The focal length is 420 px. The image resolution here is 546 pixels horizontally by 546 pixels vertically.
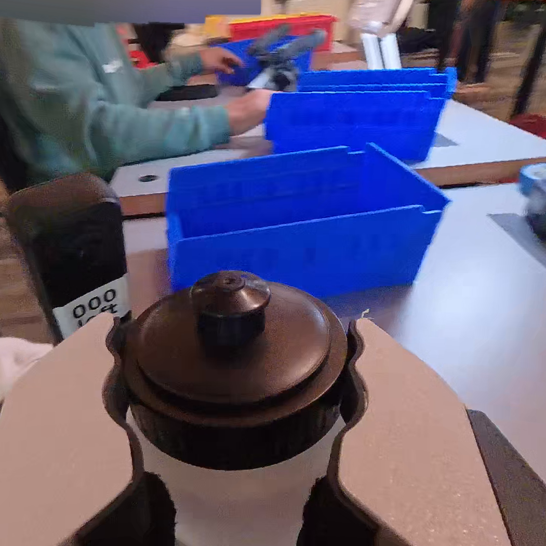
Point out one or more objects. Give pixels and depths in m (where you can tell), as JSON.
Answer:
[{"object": "blue bin", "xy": [298, 218]}, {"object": "black lid", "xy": [230, 390], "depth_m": 0.095}]

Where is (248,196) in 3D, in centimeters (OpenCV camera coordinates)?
(-4.1, -9.8, 61.2)

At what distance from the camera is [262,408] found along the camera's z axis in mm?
96

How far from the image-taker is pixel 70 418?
7.8cm

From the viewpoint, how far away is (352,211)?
0.662m

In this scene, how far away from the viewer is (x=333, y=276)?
47.8cm

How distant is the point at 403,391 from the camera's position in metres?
0.094

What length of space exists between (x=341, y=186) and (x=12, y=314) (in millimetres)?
1621

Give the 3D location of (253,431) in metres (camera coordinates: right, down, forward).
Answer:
(-0.005, 0.038, 0.093)

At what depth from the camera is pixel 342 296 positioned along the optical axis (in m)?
0.494

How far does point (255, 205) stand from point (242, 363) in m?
0.529

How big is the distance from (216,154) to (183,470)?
2.241ft

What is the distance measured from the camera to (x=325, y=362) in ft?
0.353

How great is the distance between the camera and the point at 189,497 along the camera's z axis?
264 mm
